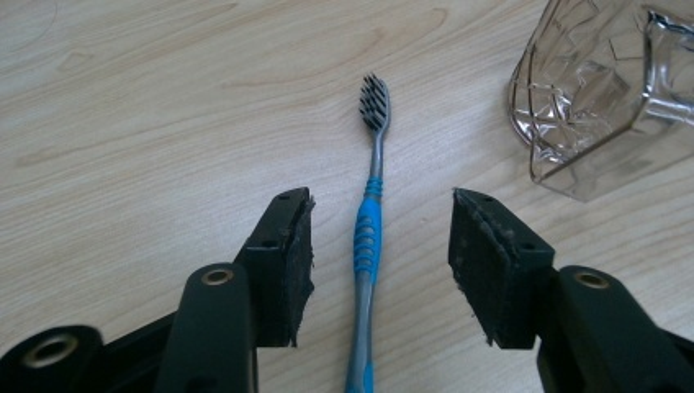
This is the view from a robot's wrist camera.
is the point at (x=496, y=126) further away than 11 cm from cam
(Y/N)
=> Y
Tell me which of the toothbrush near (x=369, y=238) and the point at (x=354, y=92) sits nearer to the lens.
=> toothbrush near (x=369, y=238)
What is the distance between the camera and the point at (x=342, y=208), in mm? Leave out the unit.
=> 175
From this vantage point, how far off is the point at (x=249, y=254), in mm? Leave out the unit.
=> 74
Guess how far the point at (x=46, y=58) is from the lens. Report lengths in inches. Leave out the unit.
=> 8.4
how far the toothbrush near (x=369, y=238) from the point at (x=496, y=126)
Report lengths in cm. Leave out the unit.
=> 9.3
